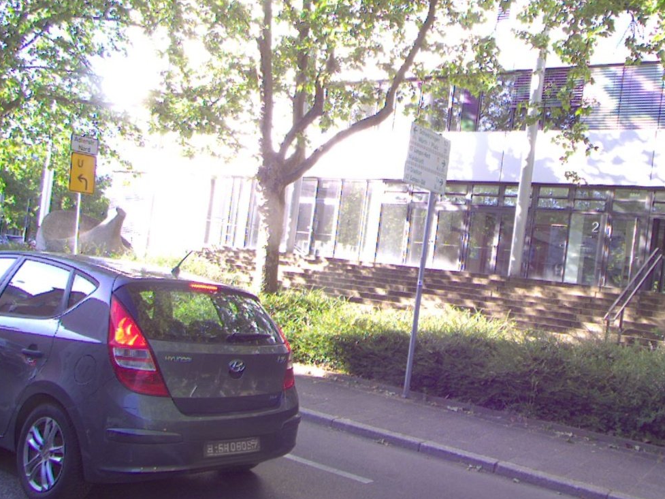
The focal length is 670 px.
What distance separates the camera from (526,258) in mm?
22015

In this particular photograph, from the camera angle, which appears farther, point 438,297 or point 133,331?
point 438,297

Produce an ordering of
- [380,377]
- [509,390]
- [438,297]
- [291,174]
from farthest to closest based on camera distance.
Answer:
[438,297], [291,174], [380,377], [509,390]

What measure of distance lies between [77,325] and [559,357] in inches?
257

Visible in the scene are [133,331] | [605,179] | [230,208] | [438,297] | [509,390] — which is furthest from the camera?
[230,208]

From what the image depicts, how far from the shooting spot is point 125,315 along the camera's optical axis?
13.7ft

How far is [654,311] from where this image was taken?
14519 millimetres

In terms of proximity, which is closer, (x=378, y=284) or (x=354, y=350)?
(x=354, y=350)

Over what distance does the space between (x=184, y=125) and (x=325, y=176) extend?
48.3ft

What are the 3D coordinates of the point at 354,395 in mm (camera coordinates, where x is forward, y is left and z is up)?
(9026, -317, -1905)

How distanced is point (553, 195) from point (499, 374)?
1945 cm

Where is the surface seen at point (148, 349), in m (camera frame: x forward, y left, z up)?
(4.10, 1.08, -0.57)

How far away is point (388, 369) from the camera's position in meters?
9.62

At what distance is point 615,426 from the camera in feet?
25.2

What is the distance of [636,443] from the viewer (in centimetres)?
733

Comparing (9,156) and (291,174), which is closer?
(291,174)

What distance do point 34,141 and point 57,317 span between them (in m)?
17.2

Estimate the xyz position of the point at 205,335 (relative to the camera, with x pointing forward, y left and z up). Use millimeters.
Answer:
(4377, 792, -536)

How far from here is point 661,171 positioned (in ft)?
63.7

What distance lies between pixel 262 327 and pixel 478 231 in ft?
92.9

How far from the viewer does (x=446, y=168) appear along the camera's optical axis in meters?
9.26

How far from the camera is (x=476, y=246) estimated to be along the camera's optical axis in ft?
106

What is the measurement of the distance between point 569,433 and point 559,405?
0.41 meters
